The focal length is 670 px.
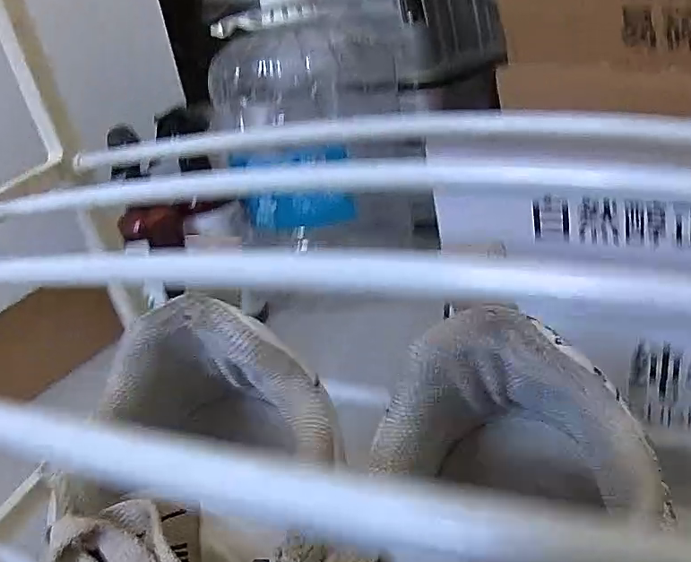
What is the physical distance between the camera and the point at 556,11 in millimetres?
425

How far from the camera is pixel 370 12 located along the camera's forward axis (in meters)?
0.604

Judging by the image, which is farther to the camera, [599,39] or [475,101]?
[475,101]

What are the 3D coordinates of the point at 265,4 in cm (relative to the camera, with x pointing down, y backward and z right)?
(-24.7, -55.0, -6.6)

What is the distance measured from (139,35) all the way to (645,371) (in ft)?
1.675

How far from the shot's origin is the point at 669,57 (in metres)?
0.406

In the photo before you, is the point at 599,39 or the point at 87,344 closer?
the point at 599,39

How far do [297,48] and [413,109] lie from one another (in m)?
0.159

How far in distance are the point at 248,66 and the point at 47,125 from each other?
0.195m

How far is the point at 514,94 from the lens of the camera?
18.14 inches

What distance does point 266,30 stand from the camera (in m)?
0.549

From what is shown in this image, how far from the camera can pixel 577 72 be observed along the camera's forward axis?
0.434 metres

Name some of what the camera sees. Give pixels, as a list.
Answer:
- clear plastic bottle (291,110)
- white rack (328,281)
- white sneakers (517,397)

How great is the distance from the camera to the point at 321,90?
1.805 feet

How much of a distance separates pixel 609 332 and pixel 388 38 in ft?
1.310

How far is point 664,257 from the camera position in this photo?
0.280m

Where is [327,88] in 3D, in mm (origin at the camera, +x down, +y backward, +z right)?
(-167, -560, -14)

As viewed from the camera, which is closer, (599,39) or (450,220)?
(450,220)
